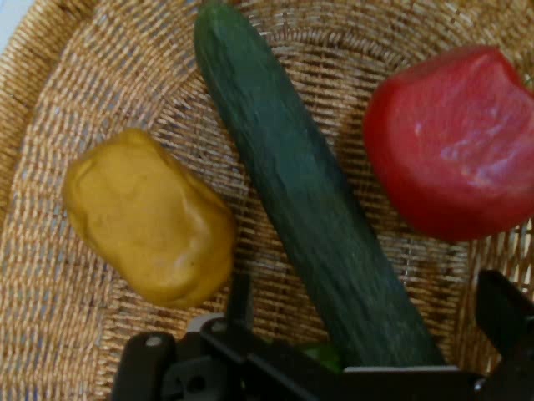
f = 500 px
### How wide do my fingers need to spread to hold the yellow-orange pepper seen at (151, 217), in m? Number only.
0.053

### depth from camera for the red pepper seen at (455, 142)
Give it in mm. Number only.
186

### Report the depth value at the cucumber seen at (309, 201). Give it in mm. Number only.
211

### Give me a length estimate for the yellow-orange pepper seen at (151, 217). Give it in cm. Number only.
8.9

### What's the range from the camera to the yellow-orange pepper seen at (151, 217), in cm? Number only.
22.0

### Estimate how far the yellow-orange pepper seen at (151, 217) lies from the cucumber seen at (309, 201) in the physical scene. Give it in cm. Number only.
6.9

